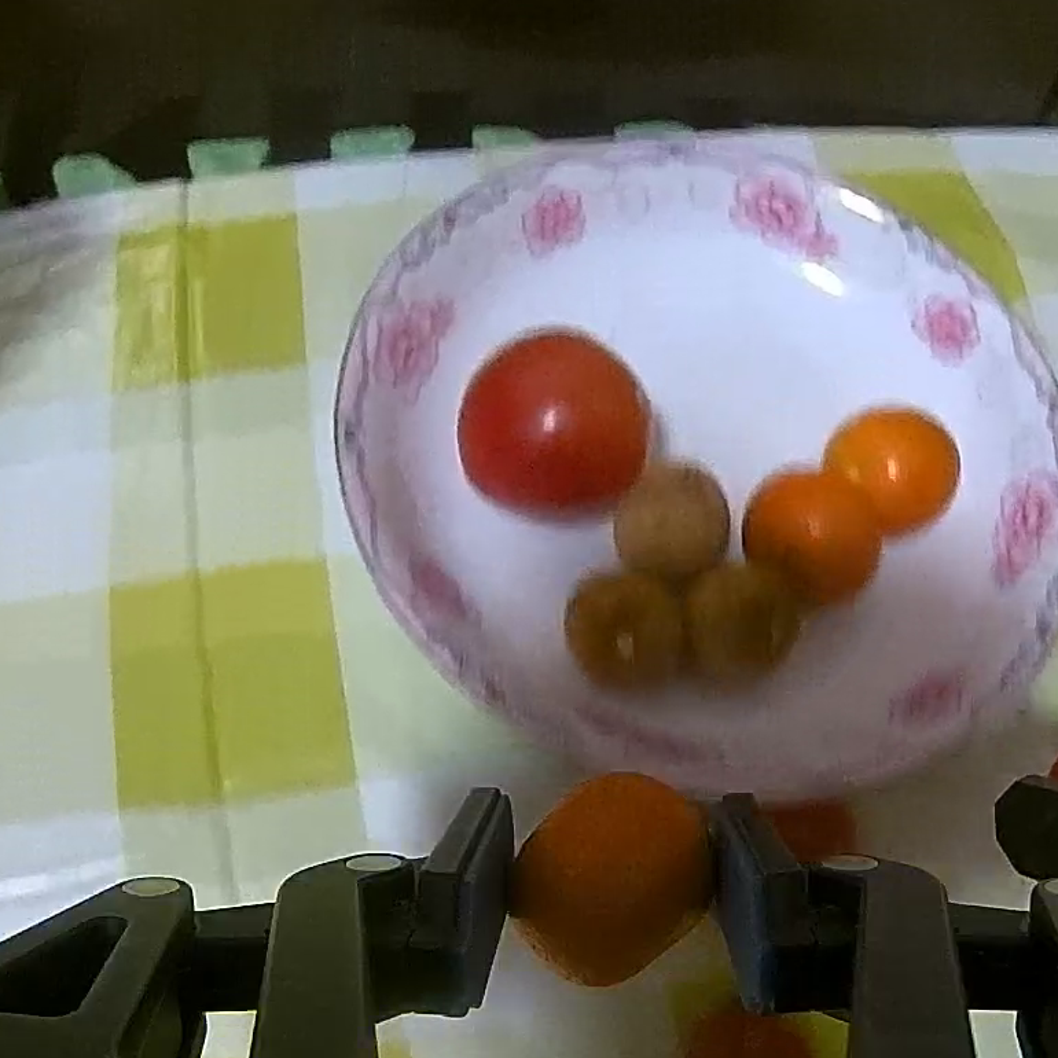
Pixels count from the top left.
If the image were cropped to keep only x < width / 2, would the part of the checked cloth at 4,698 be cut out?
no

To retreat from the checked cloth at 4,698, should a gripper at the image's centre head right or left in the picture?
right

